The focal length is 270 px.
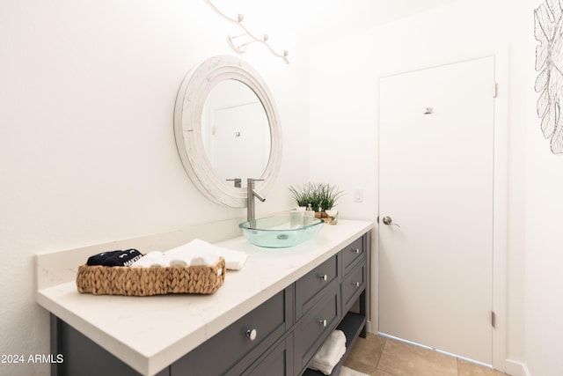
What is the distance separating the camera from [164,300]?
748 millimetres

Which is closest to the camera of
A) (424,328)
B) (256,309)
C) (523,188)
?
(256,309)

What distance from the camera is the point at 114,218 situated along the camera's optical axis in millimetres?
1007

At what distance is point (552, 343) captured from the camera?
120 centimetres

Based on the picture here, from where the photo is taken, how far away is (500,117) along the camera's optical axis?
1633 millimetres

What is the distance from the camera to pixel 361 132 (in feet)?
6.92

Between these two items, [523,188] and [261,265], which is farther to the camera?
[523,188]

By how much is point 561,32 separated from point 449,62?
2.33 feet

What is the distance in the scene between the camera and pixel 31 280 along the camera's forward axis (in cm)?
81

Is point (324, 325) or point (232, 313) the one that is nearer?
point (232, 313)

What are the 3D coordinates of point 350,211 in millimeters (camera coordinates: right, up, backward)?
(564, -194, -2168)

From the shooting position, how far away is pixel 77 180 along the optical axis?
2.98 feet

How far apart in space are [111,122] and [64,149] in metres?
0.18

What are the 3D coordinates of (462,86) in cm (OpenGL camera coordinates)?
(119, 67, -175)

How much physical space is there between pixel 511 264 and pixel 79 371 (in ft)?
7.12

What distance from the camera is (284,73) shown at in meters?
2.01

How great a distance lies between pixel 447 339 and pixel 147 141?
221 centimetres

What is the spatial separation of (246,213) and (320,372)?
0.94 metres

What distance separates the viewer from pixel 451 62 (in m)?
1.78

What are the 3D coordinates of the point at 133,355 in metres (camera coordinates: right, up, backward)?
(-0.30, -0.33, -0.53)

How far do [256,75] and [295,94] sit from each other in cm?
57

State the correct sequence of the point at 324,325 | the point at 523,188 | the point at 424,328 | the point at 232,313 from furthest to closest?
1. the point at 424,328
2. the point at 523,188
3. the point at 324,325
4. the point at 232,313

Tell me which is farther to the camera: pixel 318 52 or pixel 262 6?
pixel 318 52
